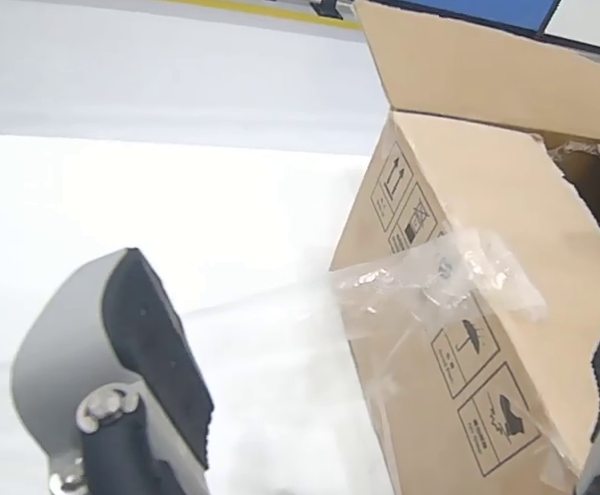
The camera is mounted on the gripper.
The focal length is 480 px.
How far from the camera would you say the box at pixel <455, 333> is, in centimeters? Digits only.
22.1
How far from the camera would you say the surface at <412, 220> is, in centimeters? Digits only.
26.3
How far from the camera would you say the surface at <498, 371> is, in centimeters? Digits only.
19.2
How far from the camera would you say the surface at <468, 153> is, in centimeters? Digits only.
27.6
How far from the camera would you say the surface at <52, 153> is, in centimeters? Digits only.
43.1
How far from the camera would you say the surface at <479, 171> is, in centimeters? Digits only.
26.6
